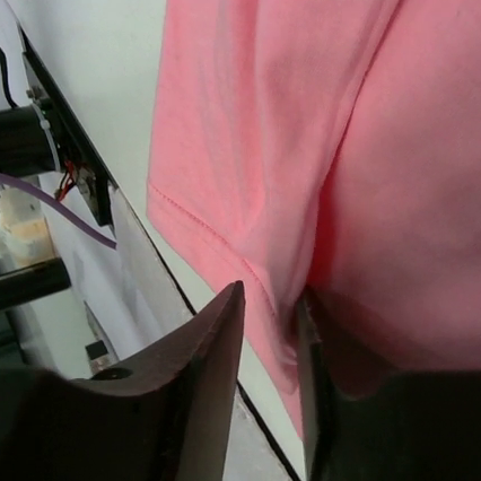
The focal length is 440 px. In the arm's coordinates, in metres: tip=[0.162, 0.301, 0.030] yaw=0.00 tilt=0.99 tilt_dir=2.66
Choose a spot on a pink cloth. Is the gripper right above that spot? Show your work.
Pink cloth: at (414, 142)
Spot straight below the gripper: (269, 294)
Error right in the picture ≈ 0.044 m
Error up in the picture ≈ 0.060 m
Picture right, in the arm's axes = (cos(yaw), sin(yaw)) = (cos(0.00), sin(0.00)) = (1.000, 0.000)
Picture up, in the arm's axes = (-sin(yaw), cos(yaw)) = (0.000, 1.000)
Move = error right × picture right + error up × picture up = 0.044 × (1.000, 0.000) + 0.060 × (0.000, 1.000) = (0.044, 0.060) m
New position = tip + move = (0.162, 0.301) + (0.044, 0.060) = (0.206, 0.361) m
Distance to move = √(0.044² + 0.060²) = 0.074 m
Lined up (within 0.02 m)? 0.074 ≥ 0.02, so no
